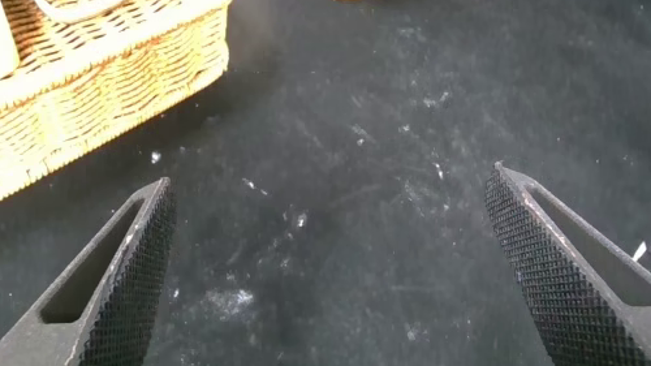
How do the spot at pixel 35,220 and the spot at pixel 479,198 compare, which is closer to the camera? Answer in JSON.
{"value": "spot at pixel 35,220"}

which one is more distant the spot at pixel 103,110 or the spot at pixel 460,74
Answer in JSON.
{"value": "spot at pixel 460,74"}

The spot at pixel 408,202 or the spot at pixel 193,35, farther from camera? Answer in JSON.
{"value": "spot at pixel 408,202"}

Distance of the spot at pixel 628,184 from camera < 0.7 m? Answer in JSON.
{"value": true}

The spot at pixel 35,220 is how far from the spot at pixel 628,184? Answer in m. Answer in JSON.
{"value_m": 0.383}

